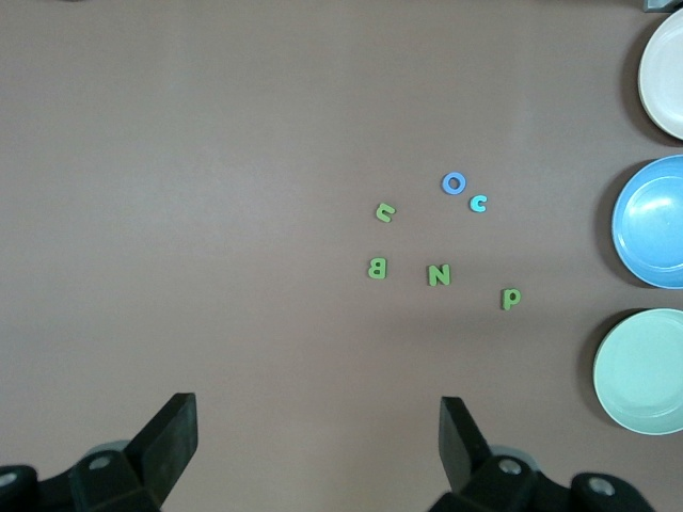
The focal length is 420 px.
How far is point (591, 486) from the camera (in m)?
0.096
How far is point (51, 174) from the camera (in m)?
0.625
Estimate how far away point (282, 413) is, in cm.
65.6
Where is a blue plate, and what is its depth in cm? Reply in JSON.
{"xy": [648, 208], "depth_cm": 62.6}
